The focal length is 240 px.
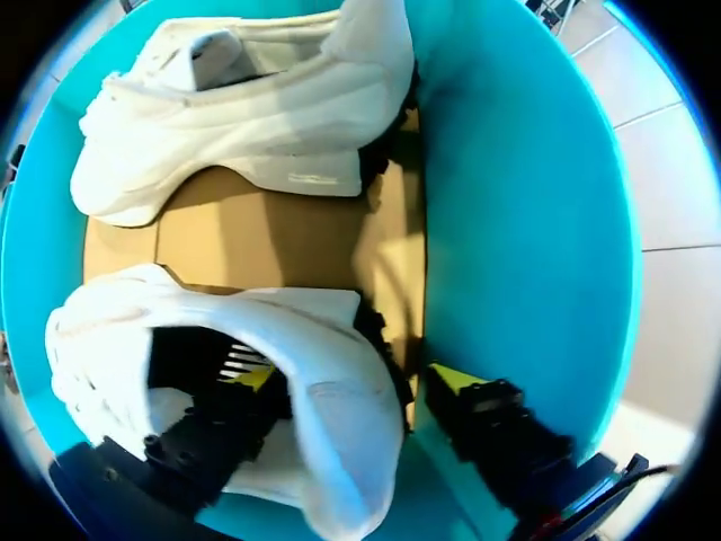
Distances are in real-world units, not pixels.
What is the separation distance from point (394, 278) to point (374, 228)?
3.6 cm

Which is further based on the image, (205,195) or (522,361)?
(205,195)

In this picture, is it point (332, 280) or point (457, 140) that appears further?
point (332, 280)

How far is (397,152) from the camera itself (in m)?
0.159

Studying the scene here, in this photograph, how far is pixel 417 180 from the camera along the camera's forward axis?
160 mm

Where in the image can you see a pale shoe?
[327, 427]

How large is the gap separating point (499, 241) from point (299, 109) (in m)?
0.094

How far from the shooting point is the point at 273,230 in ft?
0.495

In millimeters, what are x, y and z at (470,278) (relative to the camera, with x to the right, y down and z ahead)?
(52, 1, 103)

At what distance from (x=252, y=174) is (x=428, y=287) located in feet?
0.443

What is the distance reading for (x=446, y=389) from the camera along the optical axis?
80 mm

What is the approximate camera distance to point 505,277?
0.078 metres

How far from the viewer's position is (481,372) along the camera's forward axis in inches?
3.46

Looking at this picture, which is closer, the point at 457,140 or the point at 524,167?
the point at 524,167

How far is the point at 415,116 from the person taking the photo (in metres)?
0.159

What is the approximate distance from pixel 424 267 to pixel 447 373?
85mm

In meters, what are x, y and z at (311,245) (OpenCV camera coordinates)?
(-0.031, -0.020, 0.153)

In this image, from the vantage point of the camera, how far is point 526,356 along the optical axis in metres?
0.062
